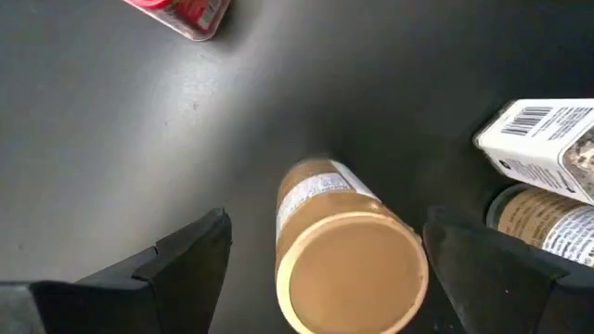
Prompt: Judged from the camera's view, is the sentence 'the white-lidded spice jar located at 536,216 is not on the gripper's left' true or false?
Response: true

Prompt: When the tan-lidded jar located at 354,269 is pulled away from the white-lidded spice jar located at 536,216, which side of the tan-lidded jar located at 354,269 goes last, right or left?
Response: right

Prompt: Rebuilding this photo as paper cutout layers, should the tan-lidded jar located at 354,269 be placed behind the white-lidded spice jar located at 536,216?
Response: no

